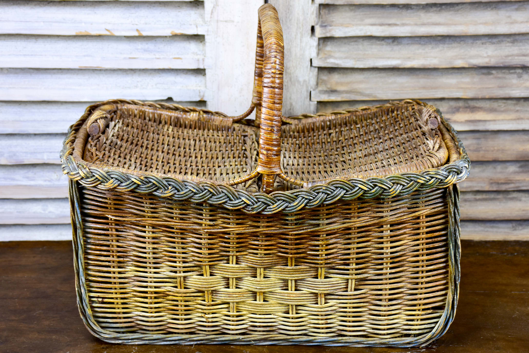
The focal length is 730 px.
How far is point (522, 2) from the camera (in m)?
0.927
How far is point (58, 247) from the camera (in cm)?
99.7
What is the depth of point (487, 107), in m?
0.974
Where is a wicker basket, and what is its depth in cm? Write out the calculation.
Pixel: (264, 242)
Edges: (74, 214), (458, 226)
Size in the image = sqrt((458 - 74)**2 + (226 - 214)**2) = 384 px
True size ~ 41.2 cm
Depth = focal length * true size / size in the image = 730 * 41.2 / 384 = 78.3 cm
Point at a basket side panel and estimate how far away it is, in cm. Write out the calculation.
Pixel: (265, 271)
Edges: (77, 269), (456, 271)
Size in the image = sqrt((456 - 77)**2 + (271 - 269)**2) = 379 px
True size ~ 40.4 cm
Depth = focal length * true size / size in the image = 730 * 40.4 / 379 = 77.8 cm
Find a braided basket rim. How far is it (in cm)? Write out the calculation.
Pixel: (257, 198)
Edges: (63, 169), (463, 179)
Size in the image = sqrt((463 - 63)**2 + (179 - 169)**2) = 400 px
True size ~ 40.4 cm
Depth = focal length * true size / size in the image = 730 * 40.4 / 400 = 73.7 cm
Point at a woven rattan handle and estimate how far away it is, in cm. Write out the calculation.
Pixel: (270, 92)
Edges: (268, 3), (270, 191)
Size in the image = sqrt((270 - 268)**2 + (191 - 3)**2) = 188 px
True size ~ 19.0 cm
Depth = focal length * true size / size in the image = 730 * 19.0 / 188 = 73.8 cm
